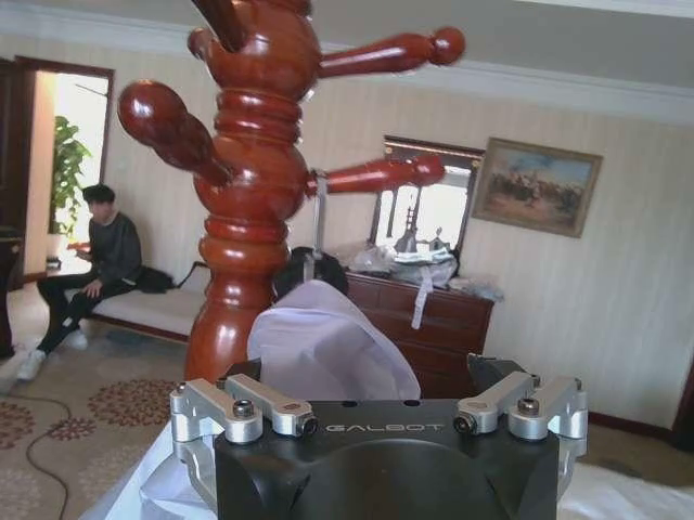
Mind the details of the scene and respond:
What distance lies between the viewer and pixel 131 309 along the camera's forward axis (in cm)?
303.6

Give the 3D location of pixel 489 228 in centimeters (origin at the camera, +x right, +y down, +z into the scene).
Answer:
(108.5, -29.2, 330.0)

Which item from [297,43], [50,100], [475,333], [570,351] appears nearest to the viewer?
[297,43]

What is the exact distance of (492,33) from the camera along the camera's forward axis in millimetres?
2620

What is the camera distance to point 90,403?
242.5 cm

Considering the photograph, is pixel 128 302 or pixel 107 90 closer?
pixel 128 302

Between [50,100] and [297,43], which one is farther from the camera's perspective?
[50,100]

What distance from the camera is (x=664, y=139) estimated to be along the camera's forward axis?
304.8 cm

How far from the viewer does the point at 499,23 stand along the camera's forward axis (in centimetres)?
248.1

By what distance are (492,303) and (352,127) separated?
171.8 cm

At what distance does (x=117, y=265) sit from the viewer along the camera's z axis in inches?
127.87

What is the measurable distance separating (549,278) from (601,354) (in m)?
0.718

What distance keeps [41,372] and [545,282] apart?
355.0cm

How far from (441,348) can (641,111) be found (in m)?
2.235

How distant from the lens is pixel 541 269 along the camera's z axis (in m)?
3.279

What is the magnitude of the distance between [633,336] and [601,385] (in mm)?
450

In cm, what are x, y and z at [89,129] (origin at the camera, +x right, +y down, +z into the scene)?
(-240.7, -126.5, 392.2)

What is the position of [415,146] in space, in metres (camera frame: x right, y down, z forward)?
(0.504, -0.902, 3.231)

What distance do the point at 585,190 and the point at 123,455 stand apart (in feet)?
11.140

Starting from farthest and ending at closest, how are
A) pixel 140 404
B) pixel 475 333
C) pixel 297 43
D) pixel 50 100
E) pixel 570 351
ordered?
1. pixel 50 100
2. pixel 570 351
3. pixel 475 333
4. pixel 140 404
5. pixel 297 43

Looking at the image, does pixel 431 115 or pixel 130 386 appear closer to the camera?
pixel 130 386

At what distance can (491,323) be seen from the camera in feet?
11.087

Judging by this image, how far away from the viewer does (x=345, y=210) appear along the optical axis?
11.251 feet
